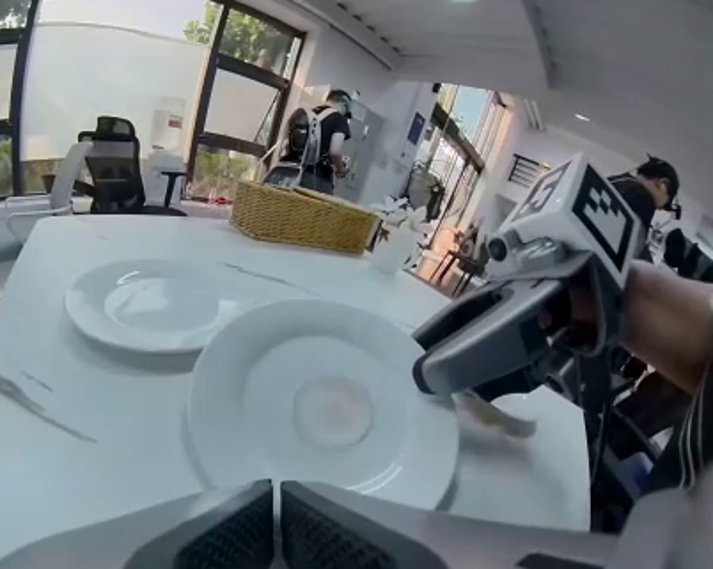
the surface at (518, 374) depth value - 7.2 inches
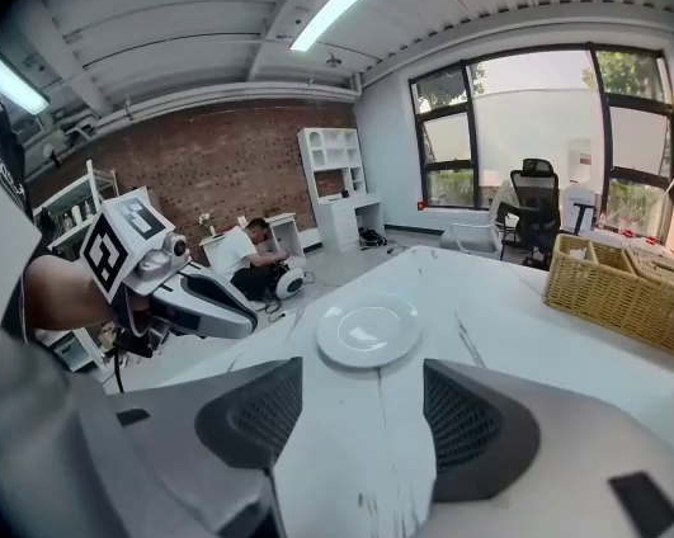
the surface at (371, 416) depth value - 6.4 inches
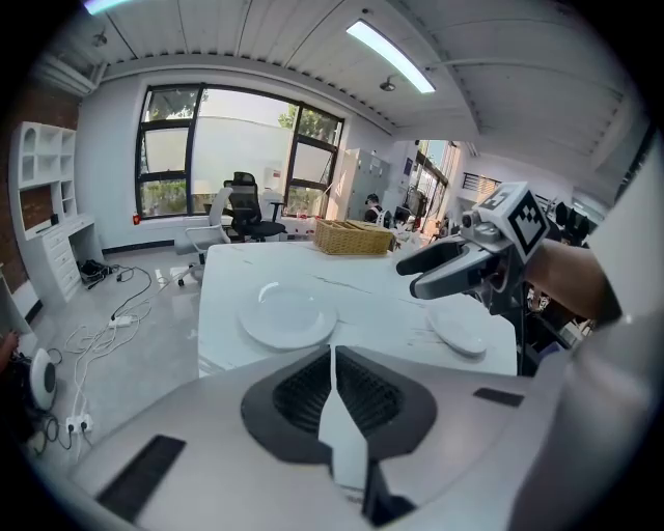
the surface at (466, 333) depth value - 10.3 inches
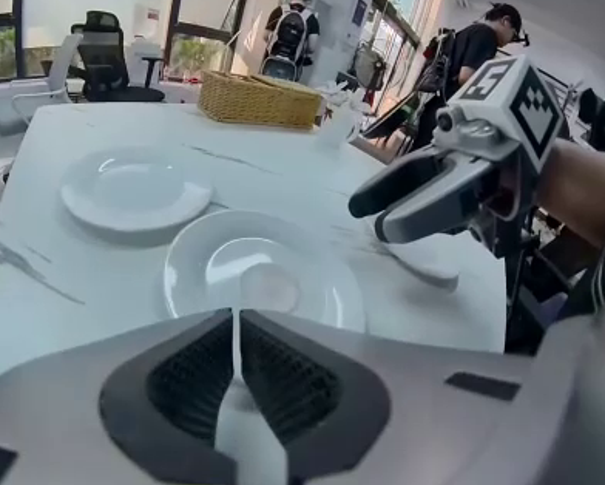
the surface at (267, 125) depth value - 19.6 inches
